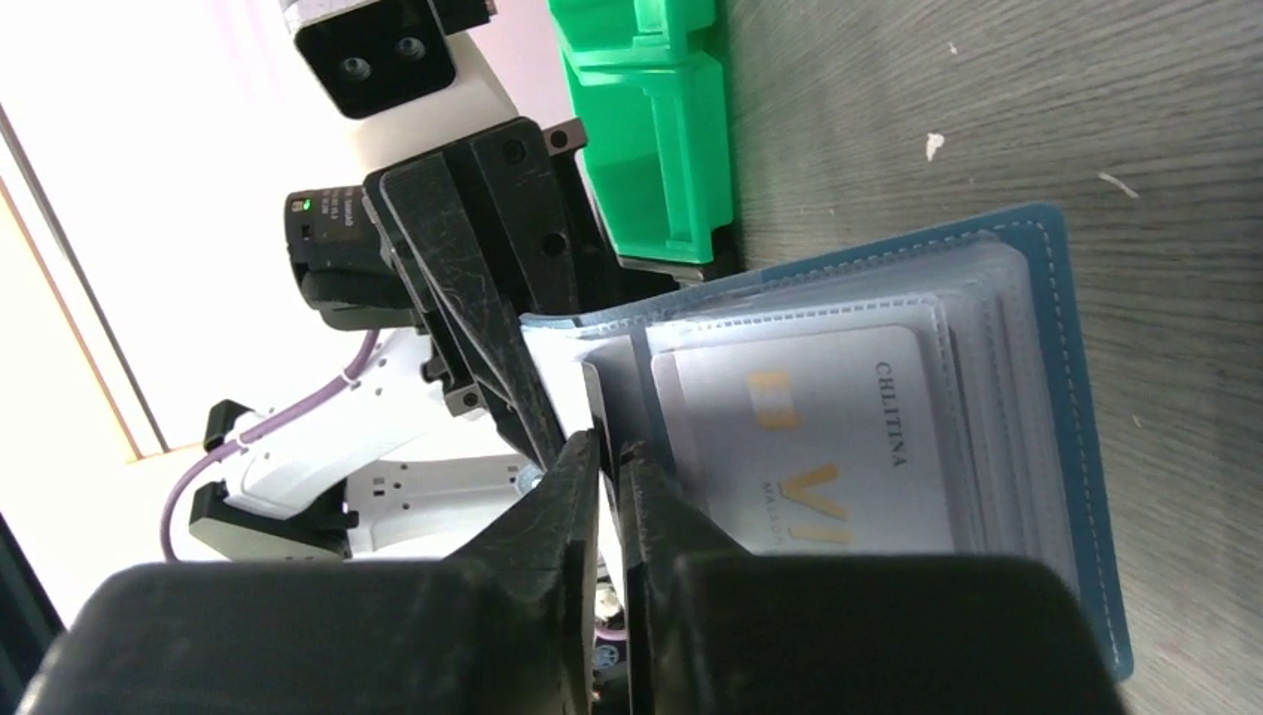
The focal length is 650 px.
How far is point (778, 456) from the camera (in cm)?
12.5
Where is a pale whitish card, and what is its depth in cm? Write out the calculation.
Position in the image: (800, 416)
Edge pixels: (677, 466), (936, 436)
Apparent size = √((936 − 677)² + (466 − 436)²) = 261 px
True size ≈ 5.2 cm
Distance from the camera = focal length × true size / apparent size = 650 × 5.2 / 261 = 13.0 cm
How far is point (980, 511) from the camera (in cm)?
10.9
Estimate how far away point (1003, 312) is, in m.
0.104
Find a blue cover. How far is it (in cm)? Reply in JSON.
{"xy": [1028, 227], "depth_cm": 11.2}
